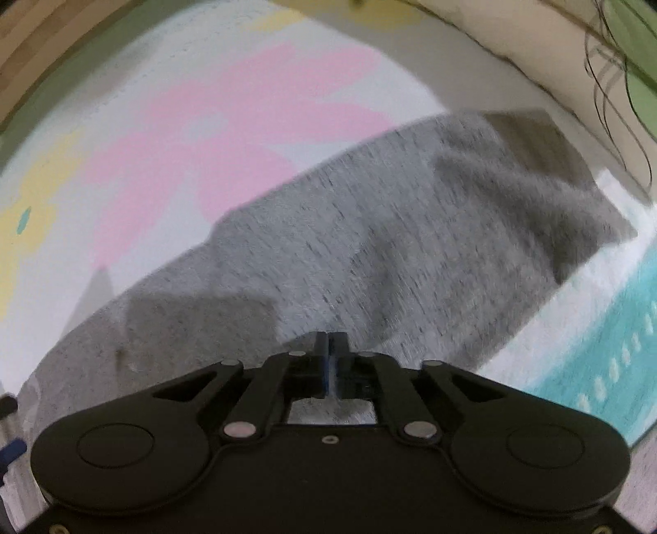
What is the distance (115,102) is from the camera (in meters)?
0.194

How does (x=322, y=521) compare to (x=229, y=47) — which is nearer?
(x=322, y=521)

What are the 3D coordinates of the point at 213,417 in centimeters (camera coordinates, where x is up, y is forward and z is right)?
(-3.5, 6.7, -3.0)

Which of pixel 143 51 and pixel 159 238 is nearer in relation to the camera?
pixel 159 238

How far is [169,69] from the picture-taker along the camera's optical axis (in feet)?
0.620

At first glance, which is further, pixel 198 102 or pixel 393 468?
pixel 198 102

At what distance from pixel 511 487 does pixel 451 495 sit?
0.011 meters

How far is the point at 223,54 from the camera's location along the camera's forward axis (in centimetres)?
18.1

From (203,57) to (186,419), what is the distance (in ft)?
0.841

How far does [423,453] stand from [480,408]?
0.068 feet

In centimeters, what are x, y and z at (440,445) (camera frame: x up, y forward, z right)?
(-3.4, 5.3, 2.2)

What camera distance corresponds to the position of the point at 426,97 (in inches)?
6.18

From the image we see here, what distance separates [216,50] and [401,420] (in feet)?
0.892

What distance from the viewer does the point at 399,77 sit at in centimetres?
16.1

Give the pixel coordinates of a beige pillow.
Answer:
(534, 45)

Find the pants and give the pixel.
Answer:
[411, 247]

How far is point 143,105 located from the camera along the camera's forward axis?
0.181 metres

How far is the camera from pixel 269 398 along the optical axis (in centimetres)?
7.1

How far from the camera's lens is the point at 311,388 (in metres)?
0.096
